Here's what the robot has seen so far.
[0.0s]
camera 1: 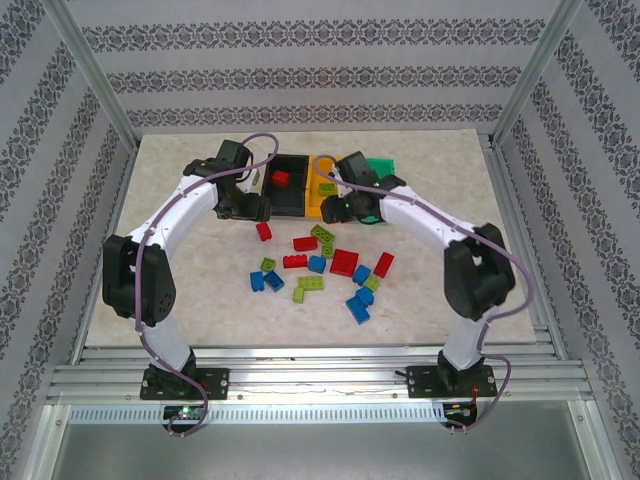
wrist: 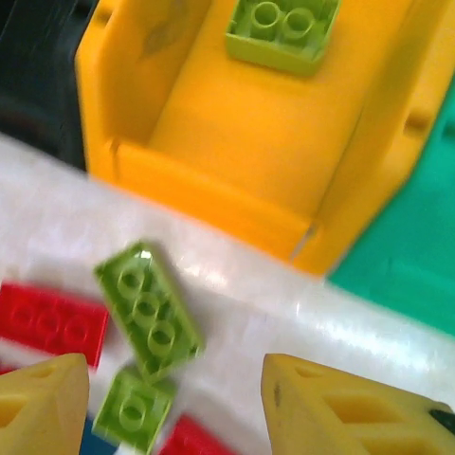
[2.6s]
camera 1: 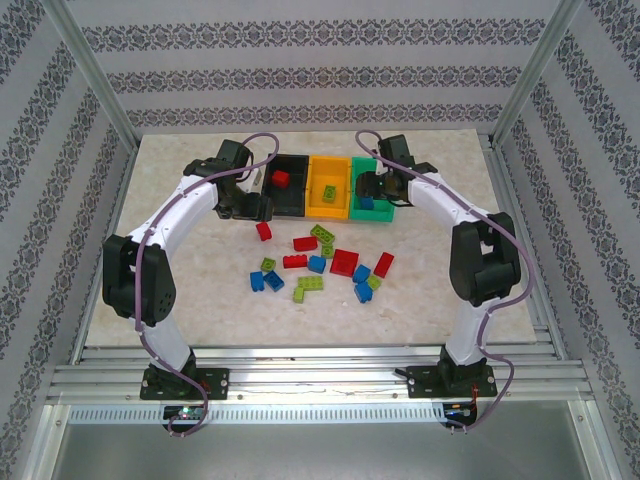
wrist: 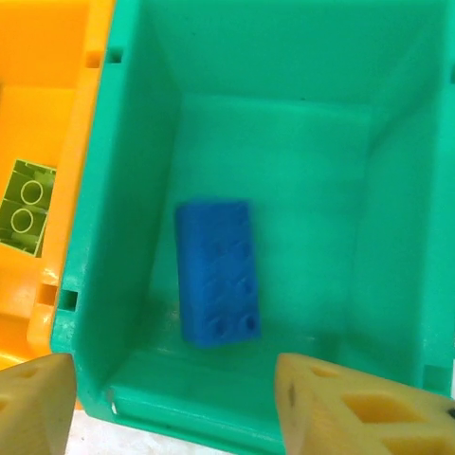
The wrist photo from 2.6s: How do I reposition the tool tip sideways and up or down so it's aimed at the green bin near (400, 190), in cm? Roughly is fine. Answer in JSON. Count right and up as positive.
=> {"right_cm": 8, "up_cm": 3}
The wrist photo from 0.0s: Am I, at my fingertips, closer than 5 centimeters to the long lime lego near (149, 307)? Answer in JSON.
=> {"answer": false}
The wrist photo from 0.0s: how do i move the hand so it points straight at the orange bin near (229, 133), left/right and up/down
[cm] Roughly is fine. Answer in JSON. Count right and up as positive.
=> {"right_cm": 3, "up_cm": 3}
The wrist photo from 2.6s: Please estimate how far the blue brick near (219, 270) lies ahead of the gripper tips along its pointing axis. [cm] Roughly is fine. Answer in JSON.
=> {"answer_cm": 7}
